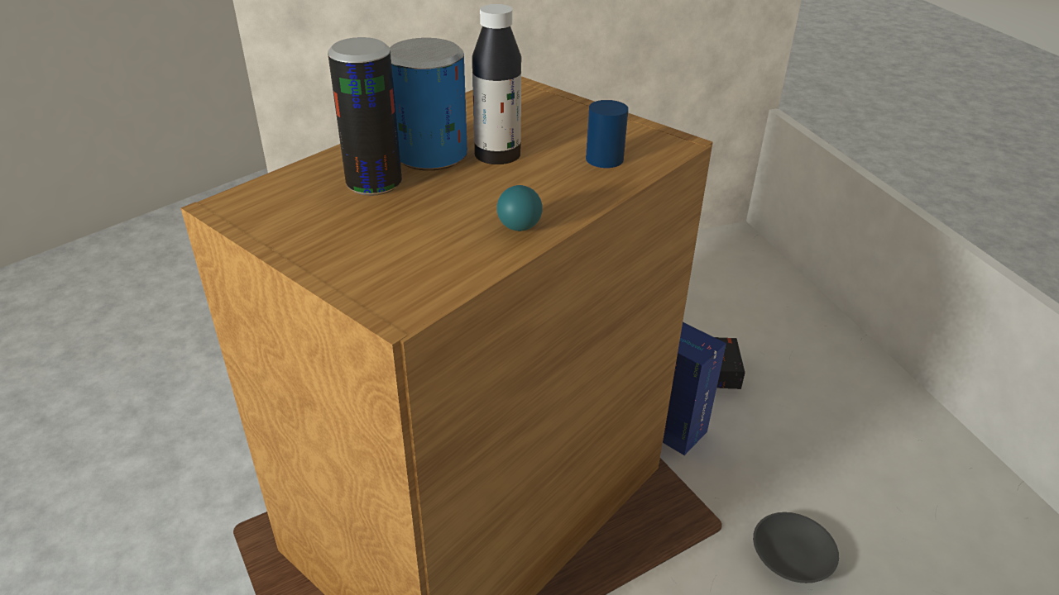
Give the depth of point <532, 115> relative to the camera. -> Point <532, 115> lies at roughly 0.897 m from the camera.
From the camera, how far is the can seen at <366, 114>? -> The can seen at <366, 114> appears at a camera distance of 0.693 m.
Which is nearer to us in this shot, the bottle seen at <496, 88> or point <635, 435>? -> The bottle seen at <496, 88> and point <635, 435> differ in depth, and the closer of them is the bottle seen at <496, 88>.
